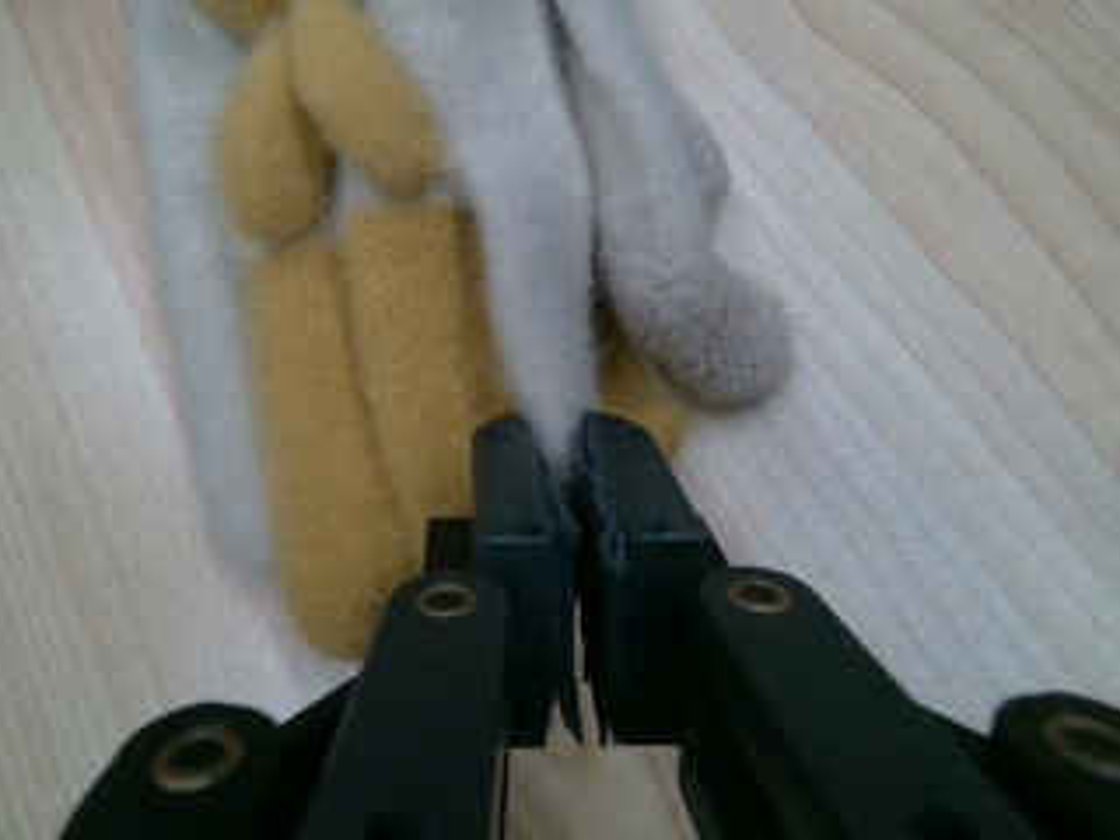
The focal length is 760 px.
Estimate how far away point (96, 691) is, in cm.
12.6
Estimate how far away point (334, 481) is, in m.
0.102
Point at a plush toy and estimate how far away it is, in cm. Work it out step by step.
Position in the image: (467, 159)
Endpoints: (254, 332), (713, 254)
Size in the image = √((713 - 254)² + (332 - 254)²) = 466 px
Physical size ≈ 6.9 cm
Distance = focal length × physical size / size in the image = 760 × 6.9 / 466 = 11.3 cm
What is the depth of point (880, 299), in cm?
13.6
